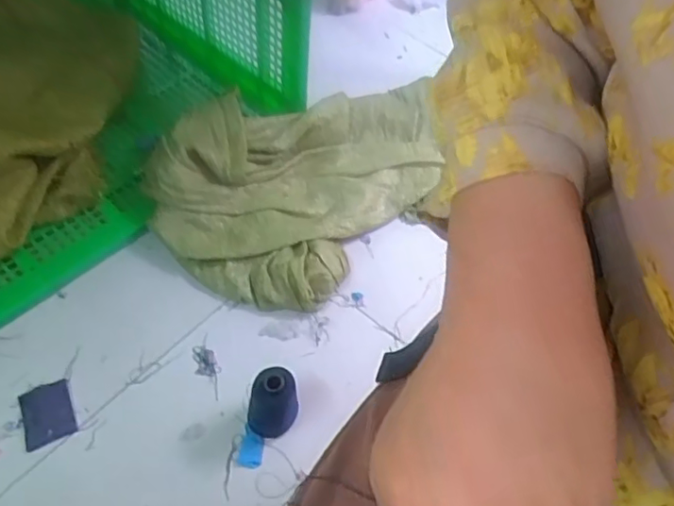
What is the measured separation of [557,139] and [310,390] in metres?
0.64

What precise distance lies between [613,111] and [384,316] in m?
0.67

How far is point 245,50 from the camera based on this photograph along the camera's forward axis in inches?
41.88

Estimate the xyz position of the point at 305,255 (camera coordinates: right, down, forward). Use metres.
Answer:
(-0.046, 0.003, 0.869)

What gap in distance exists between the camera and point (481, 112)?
0.819ft

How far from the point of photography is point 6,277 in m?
0.86

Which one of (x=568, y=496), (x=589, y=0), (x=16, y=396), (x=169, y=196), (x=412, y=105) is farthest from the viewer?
(x=412, y=105)

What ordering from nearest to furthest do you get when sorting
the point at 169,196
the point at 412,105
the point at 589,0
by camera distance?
the point at 589,0 < the point at 169,196 < the point at 412,105

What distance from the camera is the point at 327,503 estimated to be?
0.29 m

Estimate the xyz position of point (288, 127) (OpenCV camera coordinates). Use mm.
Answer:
(-83, -214, 1017)

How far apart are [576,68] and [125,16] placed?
3.755ft

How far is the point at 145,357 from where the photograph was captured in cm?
82.4

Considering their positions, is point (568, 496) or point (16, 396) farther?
point (16, 396)

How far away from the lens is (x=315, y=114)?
100.8cm

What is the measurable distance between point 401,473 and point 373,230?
78.0cm

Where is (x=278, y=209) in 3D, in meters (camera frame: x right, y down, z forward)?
(-0.093, -0.069, 0.933)

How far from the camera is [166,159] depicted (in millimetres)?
877

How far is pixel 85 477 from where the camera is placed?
2.373 feet

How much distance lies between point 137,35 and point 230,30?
243mm

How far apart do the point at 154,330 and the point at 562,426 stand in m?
0.75

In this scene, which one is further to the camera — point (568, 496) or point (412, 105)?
point (412, 105)

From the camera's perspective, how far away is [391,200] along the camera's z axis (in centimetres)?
99.0

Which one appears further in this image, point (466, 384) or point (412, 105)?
point (412, 105)
